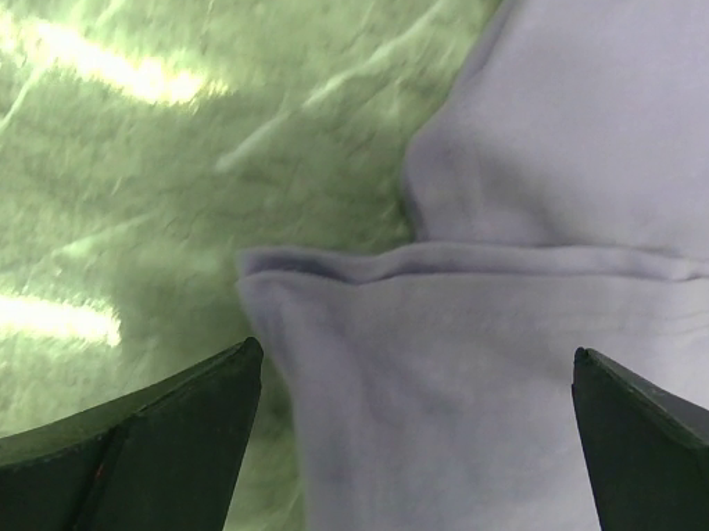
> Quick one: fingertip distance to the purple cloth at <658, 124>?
0.121 meters
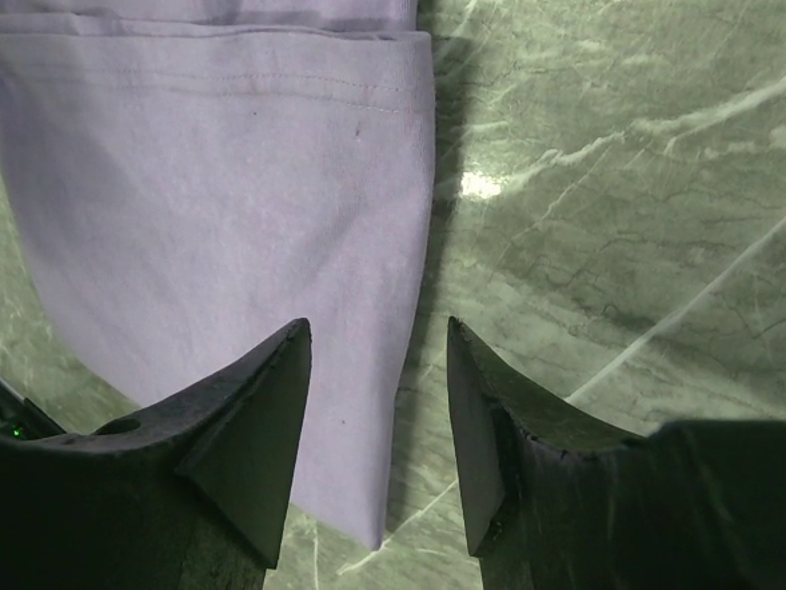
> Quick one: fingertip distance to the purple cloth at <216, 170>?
0.103 meters
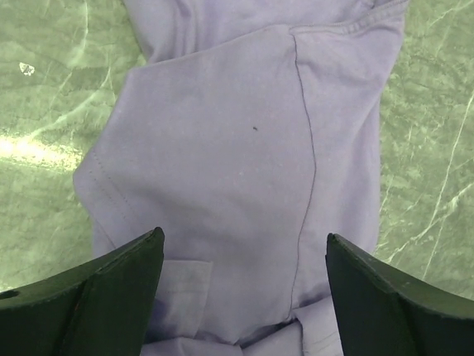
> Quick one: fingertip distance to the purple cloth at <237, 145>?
0.104 meters
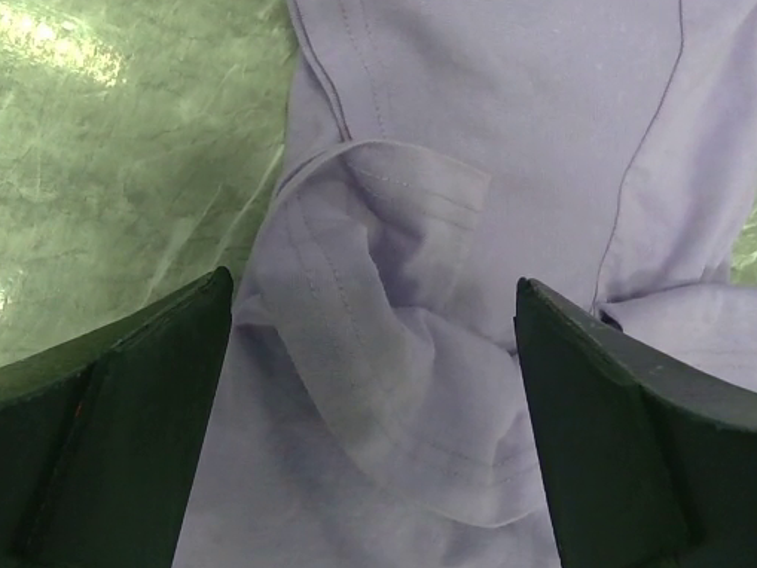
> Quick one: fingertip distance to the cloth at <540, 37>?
0.126 meters
